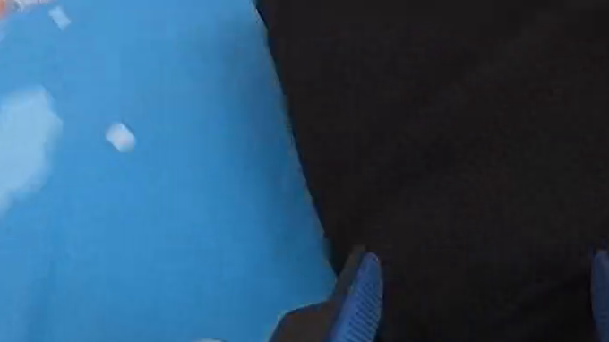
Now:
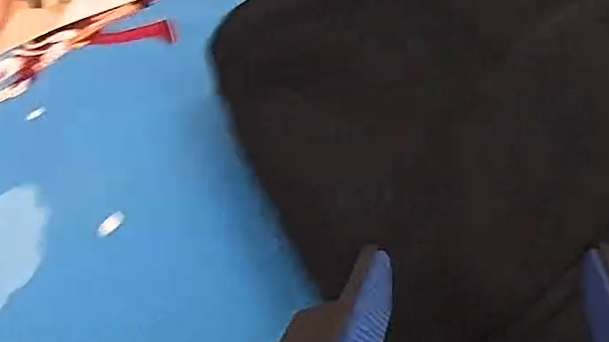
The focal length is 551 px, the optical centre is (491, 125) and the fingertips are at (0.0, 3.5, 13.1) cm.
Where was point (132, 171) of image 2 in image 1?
[156, 84]
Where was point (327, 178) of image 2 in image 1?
[360, 116]
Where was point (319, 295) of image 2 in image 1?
[327, 253]
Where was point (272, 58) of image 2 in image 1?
out of view
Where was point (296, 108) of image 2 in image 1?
[336, 37]
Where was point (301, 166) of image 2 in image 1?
[333, 100]
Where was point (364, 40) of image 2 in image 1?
out of view
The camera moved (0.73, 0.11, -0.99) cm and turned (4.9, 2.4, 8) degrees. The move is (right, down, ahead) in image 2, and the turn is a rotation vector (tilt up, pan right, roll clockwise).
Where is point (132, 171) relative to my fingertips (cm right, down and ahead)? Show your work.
In image 1: (156, 84)
Lens distortion: too large to triangulate
Depth by eye ≈ 26.0 cm
Right of the camera ≈ -20.0 cm
Down from the camera ≈ 2.5 cm
Offset = (right, down, depth) − fingertips = (-20.0, 2.5, 26.0) − (0.0, 3.5, 13.1) = (-20.0, -1.0, 12.9) cm
If I closed now, would that point be between the fingertips? no
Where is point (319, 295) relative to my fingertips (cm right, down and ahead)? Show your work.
In image 1: (327, 253)
Lens distortion: too large to triangulate
Depth by eye ≈ 18.0 cm
Right of the camera ≈ -6.0 cm
Down from the camera ≈ 6.0 cm
Offset = (right, down, depth) − fingertips = (-6.0, 6.0, 18.0) − (0.0, 3.5, 13.1) = (-6.0, 2.5, 4.9) cm
If I closed now, would that point be between the fingertips? no
